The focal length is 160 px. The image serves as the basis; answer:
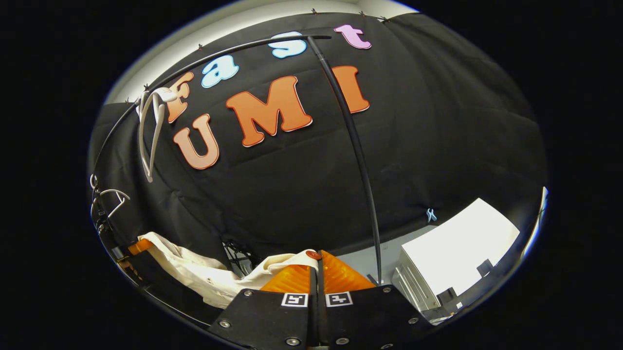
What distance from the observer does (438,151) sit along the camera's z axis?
827 millimetres

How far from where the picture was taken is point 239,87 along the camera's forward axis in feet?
1.969

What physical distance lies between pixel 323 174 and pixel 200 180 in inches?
29.78

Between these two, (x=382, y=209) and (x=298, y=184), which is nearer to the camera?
(x=298, y=184)

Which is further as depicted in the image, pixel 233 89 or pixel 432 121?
pixel 432 121

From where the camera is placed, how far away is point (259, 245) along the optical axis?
1.015 meters

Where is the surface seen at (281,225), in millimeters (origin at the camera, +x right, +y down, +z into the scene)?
(-201, 339, 938)

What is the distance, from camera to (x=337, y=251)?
1.074 metres

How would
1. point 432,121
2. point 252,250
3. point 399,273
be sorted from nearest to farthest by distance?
point 399,273 → point 432,121 → point 252,250

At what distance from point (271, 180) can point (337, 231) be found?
0.582m

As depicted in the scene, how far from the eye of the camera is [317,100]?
67.4 cm

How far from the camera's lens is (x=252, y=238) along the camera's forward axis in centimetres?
97.9

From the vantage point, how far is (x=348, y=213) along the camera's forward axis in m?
0.938

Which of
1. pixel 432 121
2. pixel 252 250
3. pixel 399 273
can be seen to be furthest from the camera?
pixel 252 250

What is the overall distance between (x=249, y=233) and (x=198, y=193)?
476 millimetres

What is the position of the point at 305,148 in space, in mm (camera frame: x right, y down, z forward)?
(-35, -174, 763)

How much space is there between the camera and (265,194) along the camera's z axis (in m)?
0.843

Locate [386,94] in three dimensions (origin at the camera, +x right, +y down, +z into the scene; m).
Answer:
(0.419, -0.546, 0.677)

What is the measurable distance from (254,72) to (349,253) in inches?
60.01

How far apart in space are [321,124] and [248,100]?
402mm

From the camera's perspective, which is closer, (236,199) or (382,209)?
(236,199)

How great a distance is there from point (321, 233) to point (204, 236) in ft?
2.870

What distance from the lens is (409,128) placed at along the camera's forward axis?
2.498 feet
